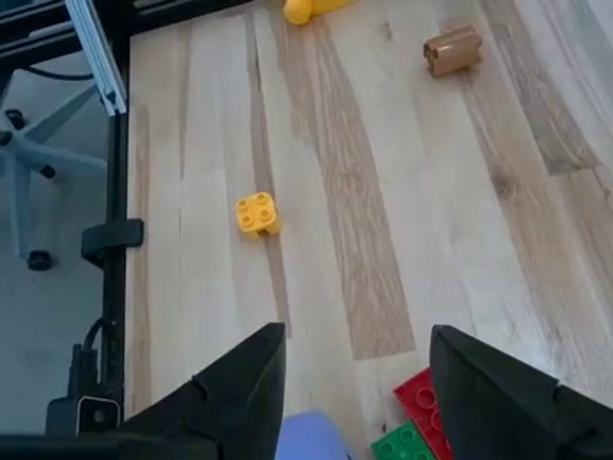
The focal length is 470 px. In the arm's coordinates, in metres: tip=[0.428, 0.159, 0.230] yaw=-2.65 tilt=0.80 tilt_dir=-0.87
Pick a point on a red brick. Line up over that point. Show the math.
Red brick: at (419, 405)
Going straight down, the gripper lands at: (403, 424)
Gap right in the image ~ 0.011 m
Gap up in the image ~ 0.011 m
Image right, in the arm's axes = (cos(yaw), sin(yaw)) = (cos(-2.65), sin(-2.65)) = (-0.882, -0.472)
Image up, in the arm's axes = (-sin(yaw), cos(yaw)) = (0.472, -0.882)
Move = gap right * image right + gap up * image up = 0.011 * (-0.882, -0.472) + 0.011 * (0.472, -0.882) = (-0.005, -0.015) m
Target = tip + move = (0.428, 0.159) + (-0.005, -0.015) = (0.423, 0.144) m
Length of the move = sqrt((-0.005)**2 + (-0.015)**2) = 0.016 m
Lined up already (within 0.02 m)? 0.016 < 0.02, so yes
